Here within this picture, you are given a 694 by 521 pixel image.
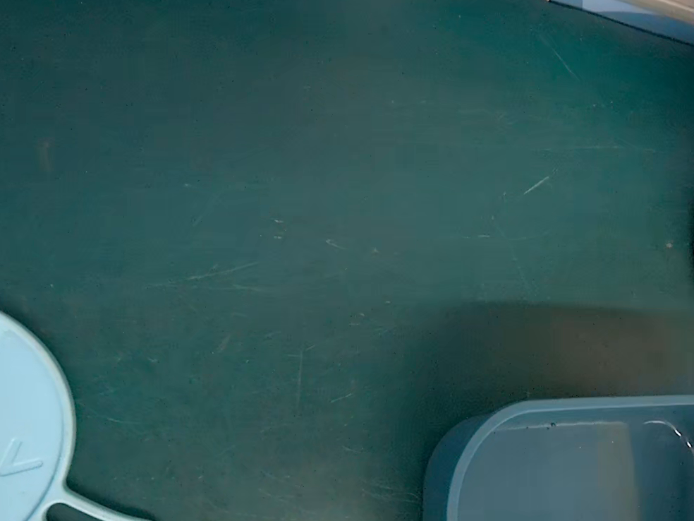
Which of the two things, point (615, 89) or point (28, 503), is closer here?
point (28, 503)

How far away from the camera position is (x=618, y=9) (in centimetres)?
35.6

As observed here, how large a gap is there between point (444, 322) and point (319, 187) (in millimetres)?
106

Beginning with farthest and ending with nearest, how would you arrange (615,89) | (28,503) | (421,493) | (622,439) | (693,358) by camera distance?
1. (615,89)
2. (693,358)
3. (622,439)
4. (421,493)
5. (28,503)

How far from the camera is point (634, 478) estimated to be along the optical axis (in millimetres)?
287

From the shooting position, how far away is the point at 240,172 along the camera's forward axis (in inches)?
11.08

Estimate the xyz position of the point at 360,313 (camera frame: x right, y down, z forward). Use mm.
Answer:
(9, 30, 278)

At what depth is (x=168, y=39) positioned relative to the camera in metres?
0.289

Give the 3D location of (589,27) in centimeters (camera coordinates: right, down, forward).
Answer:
(18.8, -16.7, 35.3)

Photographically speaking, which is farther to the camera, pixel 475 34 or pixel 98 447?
pixel 475 34

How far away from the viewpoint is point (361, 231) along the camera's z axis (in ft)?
0.945

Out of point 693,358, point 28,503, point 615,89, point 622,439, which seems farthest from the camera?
point 615,89

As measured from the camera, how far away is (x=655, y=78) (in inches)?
14.13

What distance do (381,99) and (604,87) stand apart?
0.593 ft

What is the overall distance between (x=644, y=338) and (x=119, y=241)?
1.106 feet

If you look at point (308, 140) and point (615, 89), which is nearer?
point (308, 140)

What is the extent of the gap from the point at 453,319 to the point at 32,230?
219 millimetres

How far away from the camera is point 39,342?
0.243 meters

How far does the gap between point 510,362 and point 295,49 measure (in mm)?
222

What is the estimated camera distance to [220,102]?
0.287m

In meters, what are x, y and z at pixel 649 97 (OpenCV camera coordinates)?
(0.242, -0.122, 0.354)

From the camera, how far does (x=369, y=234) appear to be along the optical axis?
0.288 m

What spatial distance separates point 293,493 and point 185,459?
0.056 meters
